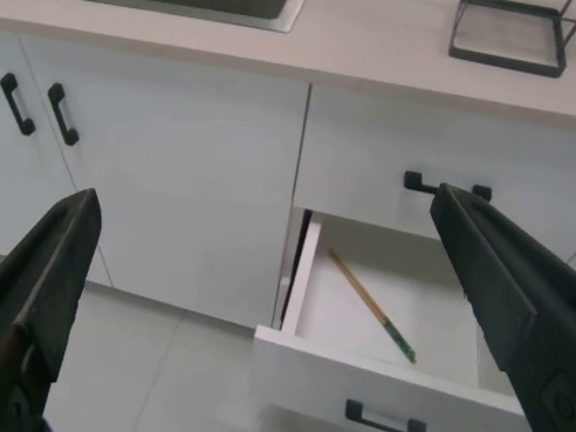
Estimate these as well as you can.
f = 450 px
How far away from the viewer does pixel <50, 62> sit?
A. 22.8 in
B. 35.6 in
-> A.
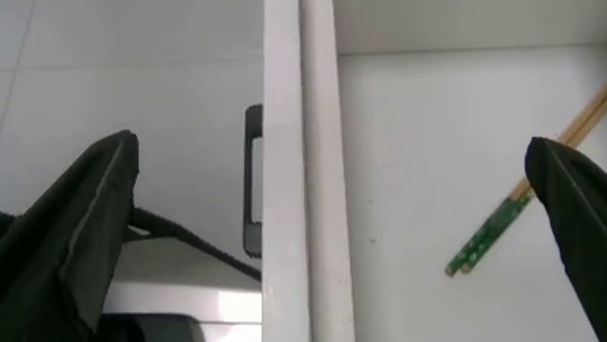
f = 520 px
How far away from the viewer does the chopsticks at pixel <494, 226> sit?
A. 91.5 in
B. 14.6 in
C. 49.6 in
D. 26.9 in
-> B.
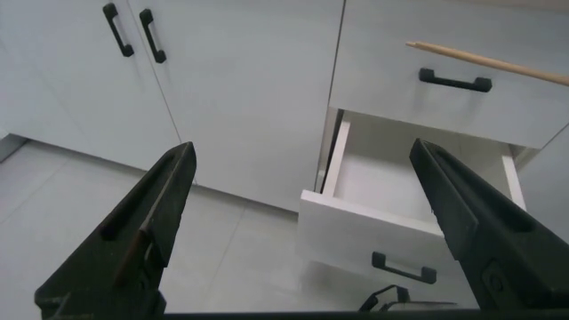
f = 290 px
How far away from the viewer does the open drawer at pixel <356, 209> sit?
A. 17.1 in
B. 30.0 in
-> A.
